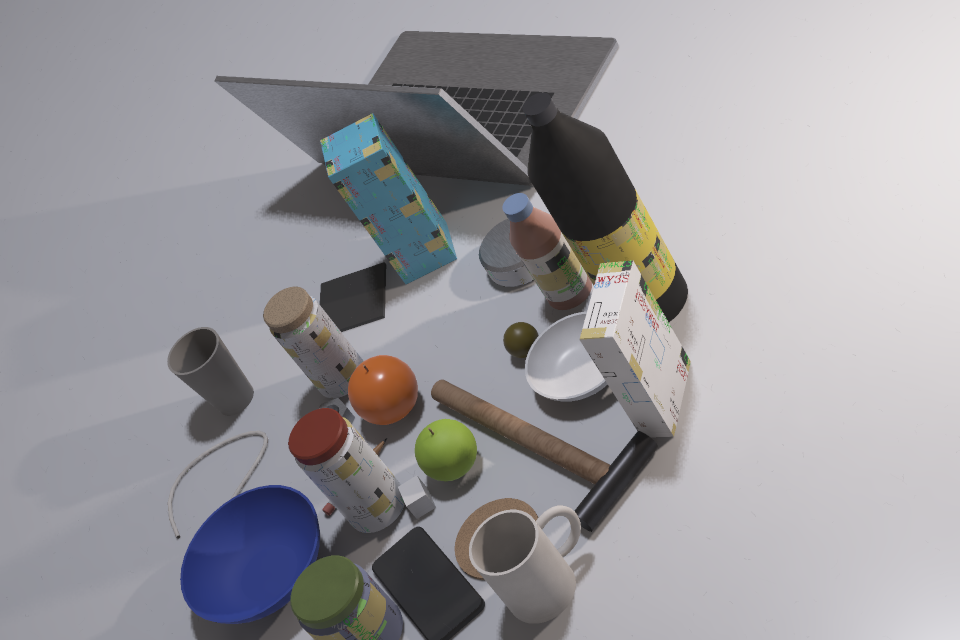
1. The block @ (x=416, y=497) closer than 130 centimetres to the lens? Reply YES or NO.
NO
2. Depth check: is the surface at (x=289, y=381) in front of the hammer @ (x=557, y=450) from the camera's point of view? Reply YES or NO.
NO
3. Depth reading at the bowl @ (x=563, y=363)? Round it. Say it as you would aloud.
One hundred ninety centimetres
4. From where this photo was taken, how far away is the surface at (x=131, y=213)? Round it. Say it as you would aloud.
Two hundred forty-three centimetres
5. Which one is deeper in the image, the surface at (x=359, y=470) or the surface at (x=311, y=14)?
The surface at (x=311, y=14)
